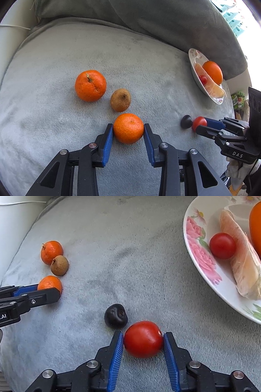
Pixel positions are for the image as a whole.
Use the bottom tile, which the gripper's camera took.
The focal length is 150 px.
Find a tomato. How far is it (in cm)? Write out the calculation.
Pixel: (143, 342)
Opposite edges: (139, 321), (146, 358)
Apparent span = √((146 − 139)² + (358 − 321)²) = 38 px
Real span ≈ 3.0 cm
Distance = focal length × real span ÷ apparent span = 150 × 3.0 ÷ 38 = 11.8 cm
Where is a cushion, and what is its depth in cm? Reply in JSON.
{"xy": [116, 241], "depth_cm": 18.3}
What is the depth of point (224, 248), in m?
0.112
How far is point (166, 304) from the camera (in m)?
0.139
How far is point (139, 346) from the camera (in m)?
0.109
